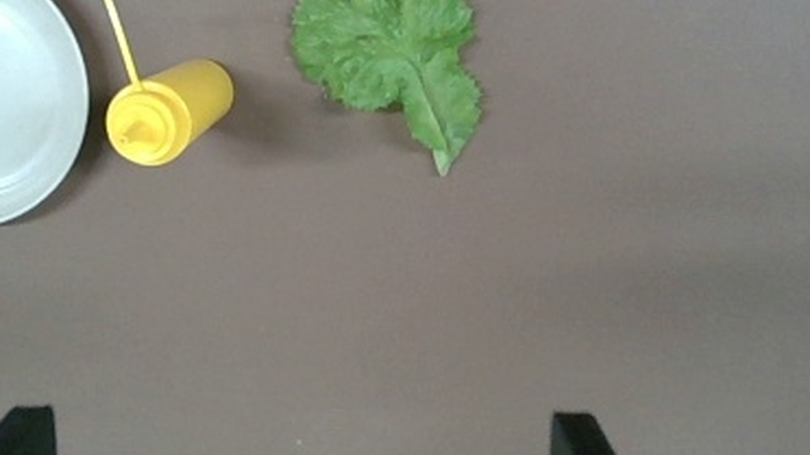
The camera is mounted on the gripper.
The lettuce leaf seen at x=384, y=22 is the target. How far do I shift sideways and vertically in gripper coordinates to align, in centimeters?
Right by 2.6 centimeters, up by 8.1 centimeters
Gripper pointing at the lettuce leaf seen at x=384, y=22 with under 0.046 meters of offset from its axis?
No
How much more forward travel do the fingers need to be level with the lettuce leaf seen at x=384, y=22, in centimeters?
Approximately 42.4 centimeters
